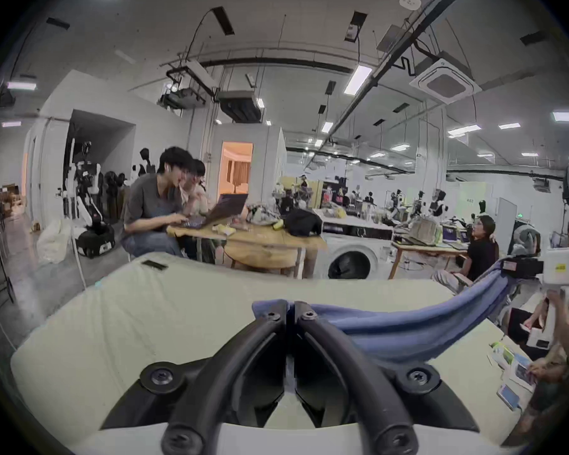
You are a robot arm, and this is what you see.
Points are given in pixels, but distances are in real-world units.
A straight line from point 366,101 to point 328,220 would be 7.41 metres long.
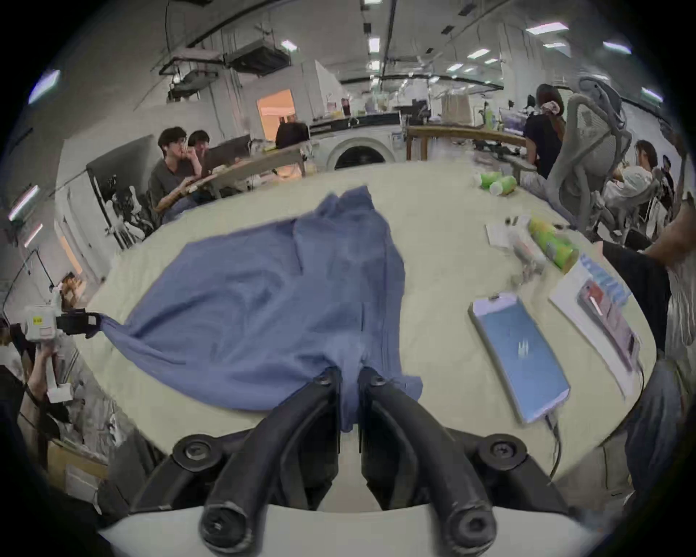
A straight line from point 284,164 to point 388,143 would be 0.70 metres long.
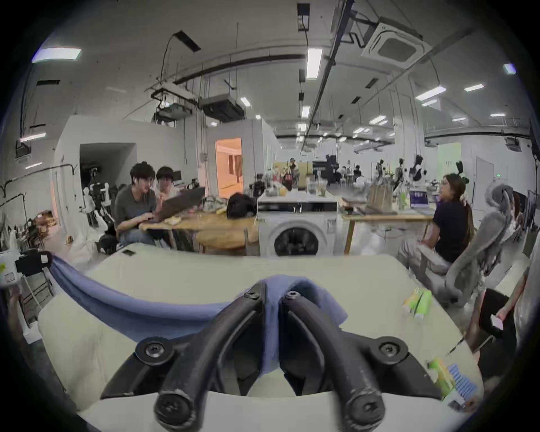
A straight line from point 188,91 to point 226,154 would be 3.01 metres long.
